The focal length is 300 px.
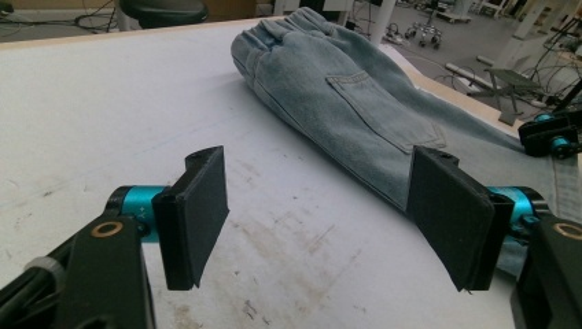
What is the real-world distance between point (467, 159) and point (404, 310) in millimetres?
182

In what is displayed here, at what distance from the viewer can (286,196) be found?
0.698 feet

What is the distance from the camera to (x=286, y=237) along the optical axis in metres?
0.186

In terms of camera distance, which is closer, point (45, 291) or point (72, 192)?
point (45, 291)

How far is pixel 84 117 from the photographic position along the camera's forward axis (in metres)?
0.234

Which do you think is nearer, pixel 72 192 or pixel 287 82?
pixel 72 192

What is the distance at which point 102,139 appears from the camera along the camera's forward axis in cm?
22.0

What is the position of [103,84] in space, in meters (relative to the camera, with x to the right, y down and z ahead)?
(-0.174, -0.074, 0.274)

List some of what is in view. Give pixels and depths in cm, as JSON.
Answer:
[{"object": "bare white mat", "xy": [103, 103], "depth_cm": 25.2}]

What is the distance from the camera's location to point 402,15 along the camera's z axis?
3.599m

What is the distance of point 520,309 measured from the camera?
7.1cm

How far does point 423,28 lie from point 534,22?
107.5cm

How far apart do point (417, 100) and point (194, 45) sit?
0.925 feet

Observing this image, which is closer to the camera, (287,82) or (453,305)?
(453,305)

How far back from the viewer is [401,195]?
21.8cm

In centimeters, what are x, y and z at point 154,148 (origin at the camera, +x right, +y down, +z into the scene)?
(-10.3, -1.2, 22.3)

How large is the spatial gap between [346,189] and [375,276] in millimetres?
71

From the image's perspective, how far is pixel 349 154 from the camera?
0.234m
